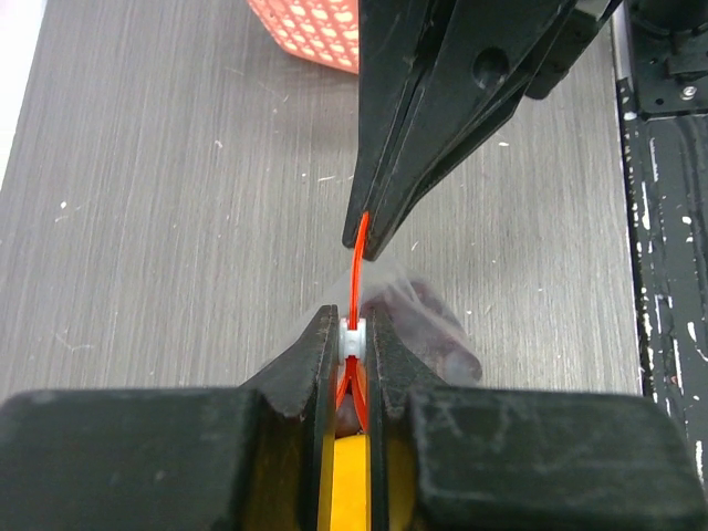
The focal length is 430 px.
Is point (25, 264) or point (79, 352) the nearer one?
point (79, 352)

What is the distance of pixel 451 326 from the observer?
371 millimetres

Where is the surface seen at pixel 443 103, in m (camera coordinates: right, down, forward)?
(0.023, -0.042, 0.110)

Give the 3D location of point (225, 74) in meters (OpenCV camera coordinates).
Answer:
(-0.149, -0.223, 0.498)

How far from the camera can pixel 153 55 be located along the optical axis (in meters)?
0.533

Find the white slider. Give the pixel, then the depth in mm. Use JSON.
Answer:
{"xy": [354, 344], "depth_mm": 138}

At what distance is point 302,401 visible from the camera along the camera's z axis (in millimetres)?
73

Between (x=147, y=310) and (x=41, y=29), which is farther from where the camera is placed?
(x=41, y=29)

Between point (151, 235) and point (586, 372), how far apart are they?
0.443m

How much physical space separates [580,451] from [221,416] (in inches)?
1.14

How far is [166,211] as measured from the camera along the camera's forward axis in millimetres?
473

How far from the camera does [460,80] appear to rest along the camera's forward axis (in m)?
0.104

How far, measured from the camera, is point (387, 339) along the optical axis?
11.3 cm

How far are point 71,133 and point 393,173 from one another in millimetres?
566

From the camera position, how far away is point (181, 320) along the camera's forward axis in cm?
43.7

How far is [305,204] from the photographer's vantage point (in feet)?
1.422

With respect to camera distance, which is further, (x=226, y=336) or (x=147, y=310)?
(x=147, y=310)

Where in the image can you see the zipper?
(356, 271)

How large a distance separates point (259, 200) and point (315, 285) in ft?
0.369
